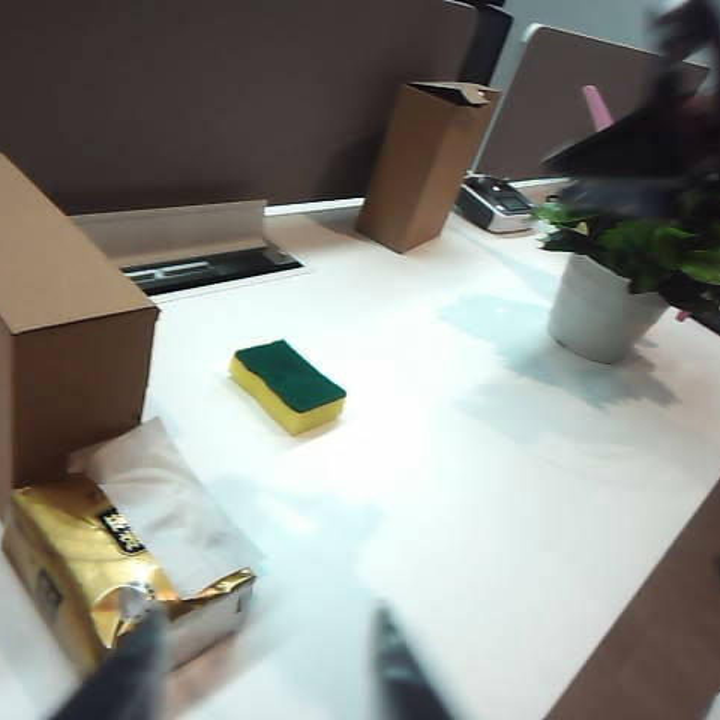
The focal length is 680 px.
Measured from the fingertips, the tissue pack located at <128, 570> is 33.2 cm away.
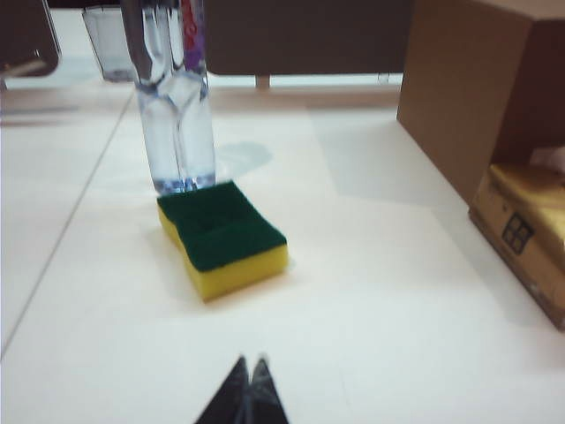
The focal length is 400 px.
Measured from the fingertips, the sponge located at <223, 238> is 20.4 cm away.
